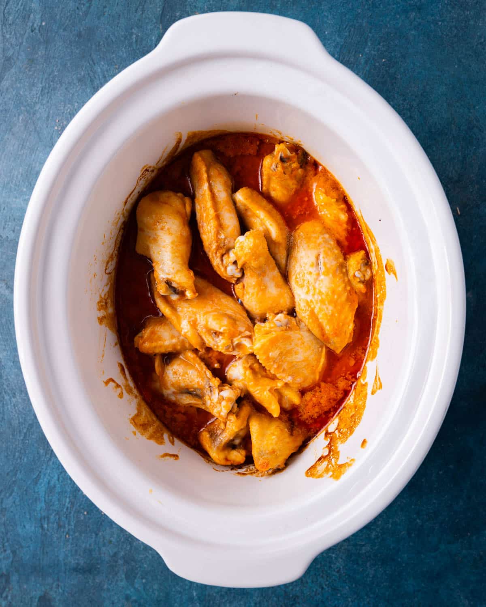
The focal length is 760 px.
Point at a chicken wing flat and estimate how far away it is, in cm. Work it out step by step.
Location: (322, 285)
Edge pixels: (305, 223), (339, 351)
Size in pixels = √((339 - 305)² + (351 - 223)²) = 132 px
Actual size ≈ 8.6 cm
Depth = focal length × actual size / size in pixels = 760 × 8.6 / 132 = 49.5 cm
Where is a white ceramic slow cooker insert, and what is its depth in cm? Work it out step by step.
Location: (86, 234)
Edge pixels: (235, 13), (235, 582)
Size in pixels = 582 - 13 = 569 px
Actual size ≈ 32.7 cm
Depth = focal length × actual size / size in pixels = 760 × 32.7 / 569 = 43.7 cm
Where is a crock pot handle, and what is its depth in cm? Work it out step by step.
Location: (243, 39)
Edge pixels: (164, 35), (322, 45)
Size in pixels = √((322 - 164)² + (45 - 35)²) = 158 px
Actual size ≈ 8.6 cm
Depth = focal length × actual size / size in pixels = 760 × 8.6 / 158 = 41.4 cm
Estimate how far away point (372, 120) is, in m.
0.42
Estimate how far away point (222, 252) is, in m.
0.49
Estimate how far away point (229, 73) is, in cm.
42.7
